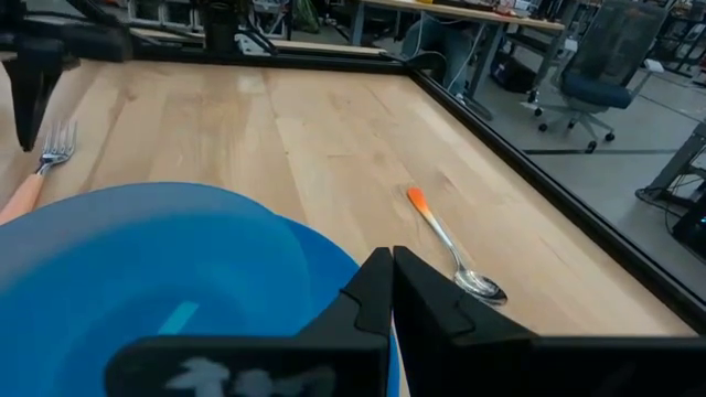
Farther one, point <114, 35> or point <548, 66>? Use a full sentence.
Of point <114, 35> and point <548, 66>, the camera is farther from point <548, 66>.
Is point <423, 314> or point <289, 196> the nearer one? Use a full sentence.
Of point <423, 314> and point <289, 196>, the shallower in depth is point <423, 314>.
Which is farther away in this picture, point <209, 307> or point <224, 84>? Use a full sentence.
Ranking point <209, 307> and point <224, 84> by depth, the farther comes out as point <224, 84>.
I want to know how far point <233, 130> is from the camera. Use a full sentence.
The picture puts point <233, 130> at a depth of 44.6 centimetres.
